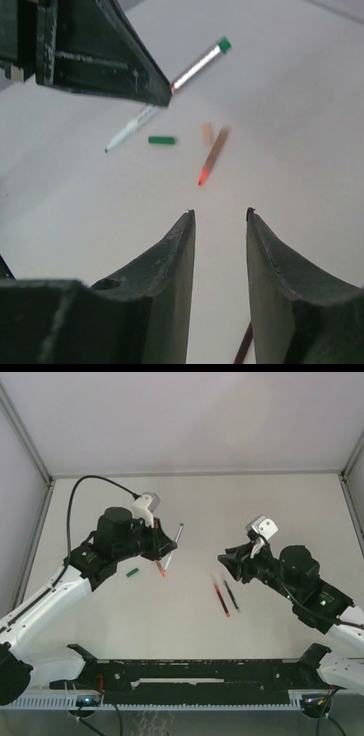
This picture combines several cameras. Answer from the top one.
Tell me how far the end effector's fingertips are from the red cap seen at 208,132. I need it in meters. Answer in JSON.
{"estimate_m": 0.38}

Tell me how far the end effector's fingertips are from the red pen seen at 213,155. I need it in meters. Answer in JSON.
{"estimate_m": 0.34}

